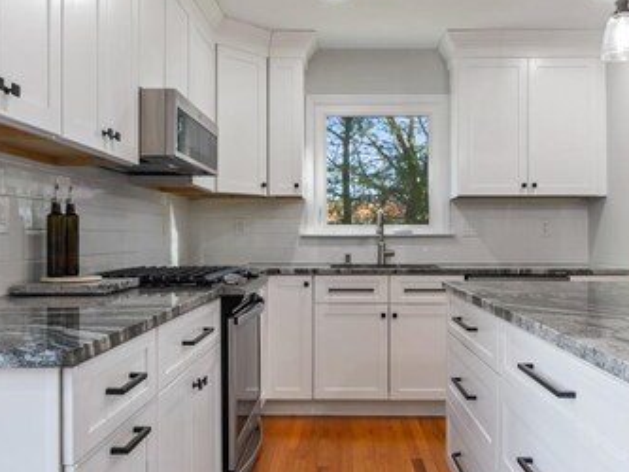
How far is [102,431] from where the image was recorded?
46.0 inches

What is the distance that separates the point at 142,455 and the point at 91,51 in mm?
1266

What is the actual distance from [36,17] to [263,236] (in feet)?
8.66

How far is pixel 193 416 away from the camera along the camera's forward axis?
1876mm

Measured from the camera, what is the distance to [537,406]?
1345 mm

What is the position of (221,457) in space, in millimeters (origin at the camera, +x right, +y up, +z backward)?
(-352, -856, -2234)

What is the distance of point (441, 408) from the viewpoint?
11.7 ft

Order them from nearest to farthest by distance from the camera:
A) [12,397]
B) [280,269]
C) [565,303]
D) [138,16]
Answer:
1. [12,397]
2. [565,303]
3. [138,16]
4. [280,269]

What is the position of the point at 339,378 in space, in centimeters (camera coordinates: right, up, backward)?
(16, -88, -352)

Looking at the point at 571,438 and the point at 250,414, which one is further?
the point at 250,414

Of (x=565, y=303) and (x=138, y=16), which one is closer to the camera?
(x=565, y=303)

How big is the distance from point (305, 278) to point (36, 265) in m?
1.72

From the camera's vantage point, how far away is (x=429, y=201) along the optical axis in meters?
4.11

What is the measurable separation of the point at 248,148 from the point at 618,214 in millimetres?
2389

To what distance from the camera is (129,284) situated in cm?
212

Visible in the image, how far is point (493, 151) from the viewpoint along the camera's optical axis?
370 cm

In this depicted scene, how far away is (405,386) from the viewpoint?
3.49 m

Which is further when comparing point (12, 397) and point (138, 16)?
point (138, 16)

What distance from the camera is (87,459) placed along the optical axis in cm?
111

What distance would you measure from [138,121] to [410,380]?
2198 mm

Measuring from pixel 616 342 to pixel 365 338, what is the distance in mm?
2517

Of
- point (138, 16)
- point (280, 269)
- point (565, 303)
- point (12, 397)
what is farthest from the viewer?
point (280, 269)

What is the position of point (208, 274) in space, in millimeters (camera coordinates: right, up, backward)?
(-450, -167, -2488)
